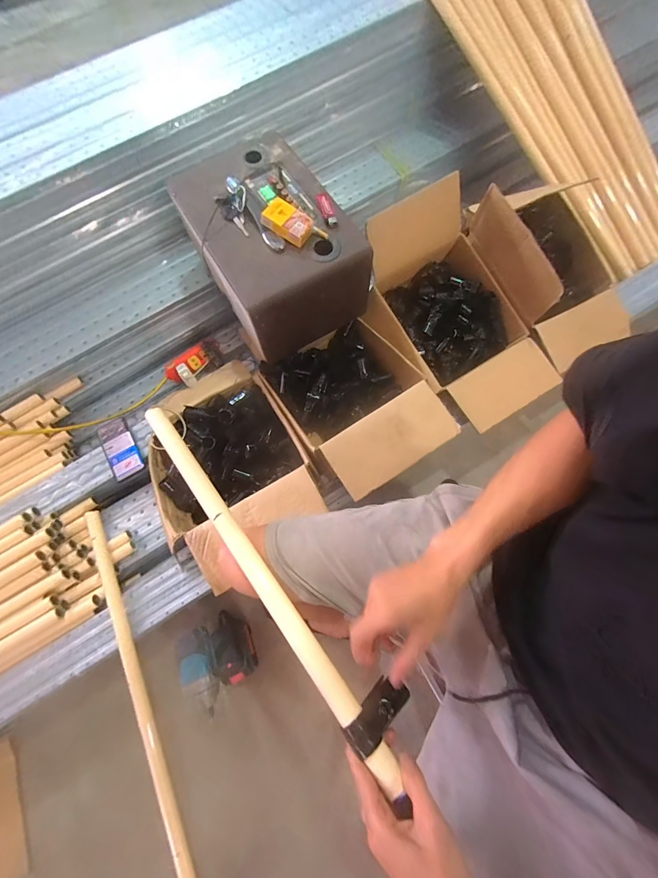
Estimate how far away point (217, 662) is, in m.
0.692
